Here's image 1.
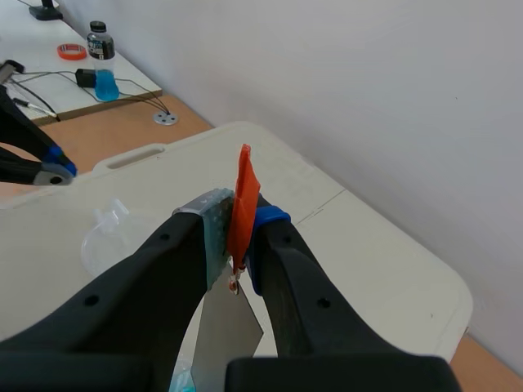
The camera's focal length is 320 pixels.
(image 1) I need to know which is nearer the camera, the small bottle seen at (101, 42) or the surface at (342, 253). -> The surface at (342, 253)
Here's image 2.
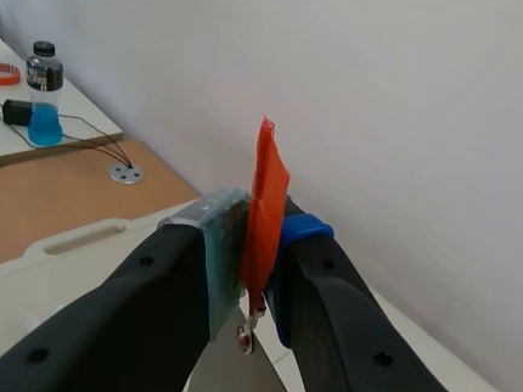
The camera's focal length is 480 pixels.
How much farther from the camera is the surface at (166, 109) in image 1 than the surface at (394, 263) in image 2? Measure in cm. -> 27.1 cm
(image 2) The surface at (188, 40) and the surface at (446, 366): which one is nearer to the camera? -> The surface at (446, 366)
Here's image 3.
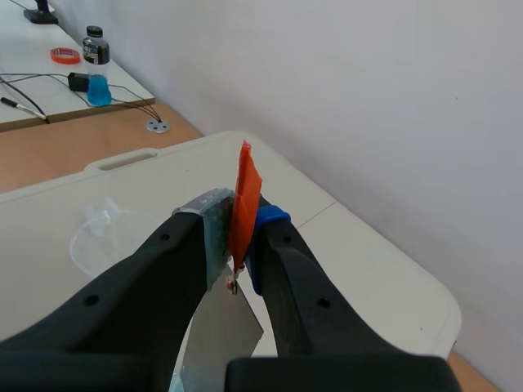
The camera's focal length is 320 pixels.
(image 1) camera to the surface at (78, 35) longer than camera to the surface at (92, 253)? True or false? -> True
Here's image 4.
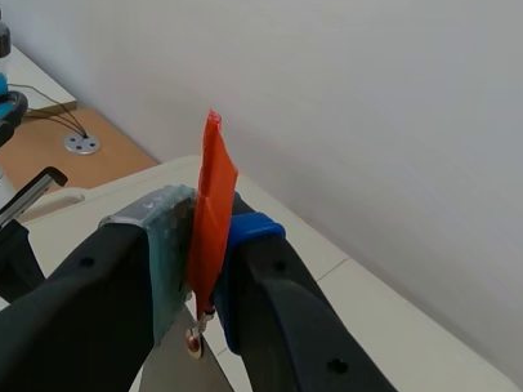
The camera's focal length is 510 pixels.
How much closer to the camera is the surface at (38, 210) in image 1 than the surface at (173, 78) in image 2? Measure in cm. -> 62.6 cm
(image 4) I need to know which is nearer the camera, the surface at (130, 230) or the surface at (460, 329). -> The surface at (130, 230)
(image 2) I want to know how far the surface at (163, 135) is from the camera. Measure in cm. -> 115.4 cm
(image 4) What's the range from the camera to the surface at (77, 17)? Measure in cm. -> 110.6 cm
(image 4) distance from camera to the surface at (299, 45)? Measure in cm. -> 77.0 cm
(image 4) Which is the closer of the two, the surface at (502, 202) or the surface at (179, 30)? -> The surface at (502, 202)
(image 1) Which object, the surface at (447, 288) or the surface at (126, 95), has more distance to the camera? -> The surface at (126, 95)
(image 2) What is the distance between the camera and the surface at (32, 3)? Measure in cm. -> 142.2 cm
